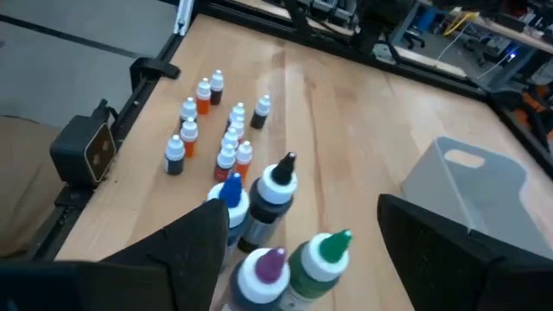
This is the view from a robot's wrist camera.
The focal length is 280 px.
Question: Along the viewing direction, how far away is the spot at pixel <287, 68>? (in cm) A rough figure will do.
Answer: about 51 cm

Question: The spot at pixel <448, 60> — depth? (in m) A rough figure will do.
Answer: about 3.31 m

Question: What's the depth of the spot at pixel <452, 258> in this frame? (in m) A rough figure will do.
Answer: about 0.07 m

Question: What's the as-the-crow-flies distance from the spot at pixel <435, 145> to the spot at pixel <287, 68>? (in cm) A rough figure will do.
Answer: about 29 cm

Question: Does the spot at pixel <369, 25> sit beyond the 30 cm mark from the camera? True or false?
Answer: true

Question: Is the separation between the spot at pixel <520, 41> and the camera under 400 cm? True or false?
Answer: true

